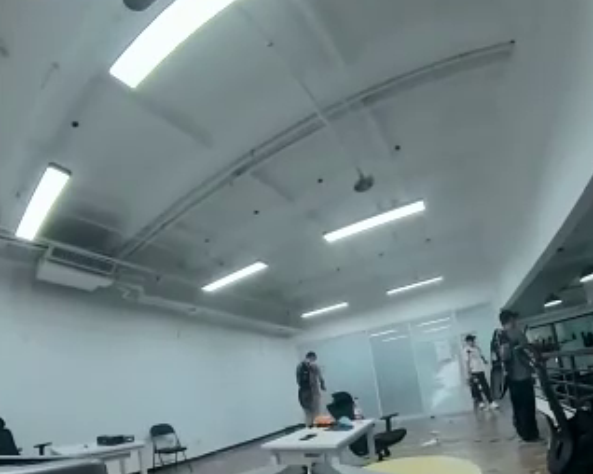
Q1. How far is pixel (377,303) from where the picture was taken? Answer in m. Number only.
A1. 6.37

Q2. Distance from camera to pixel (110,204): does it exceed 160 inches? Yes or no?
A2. No.

